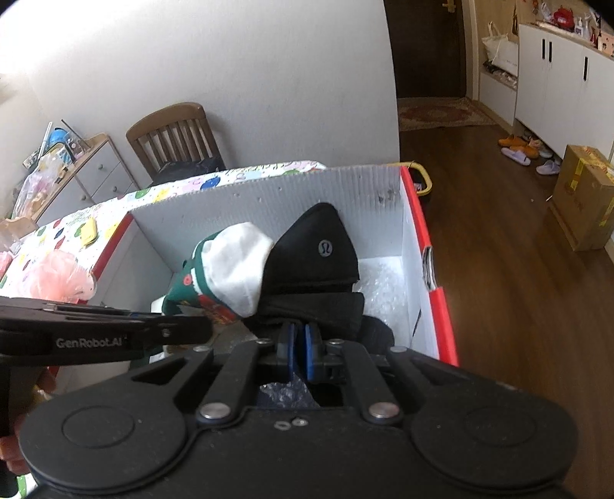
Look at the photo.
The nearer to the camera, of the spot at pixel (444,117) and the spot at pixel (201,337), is the spot at pixel (201,337).
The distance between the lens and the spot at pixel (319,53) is 84.6 centimetres.
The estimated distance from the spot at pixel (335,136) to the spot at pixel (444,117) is 155.7 centimetres.
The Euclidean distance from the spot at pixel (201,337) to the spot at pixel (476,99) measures 306.0 centimetres.
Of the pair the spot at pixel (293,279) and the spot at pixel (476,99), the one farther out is the spot at pixel (476,99).
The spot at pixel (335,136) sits 111.6 centimetres from the camera.
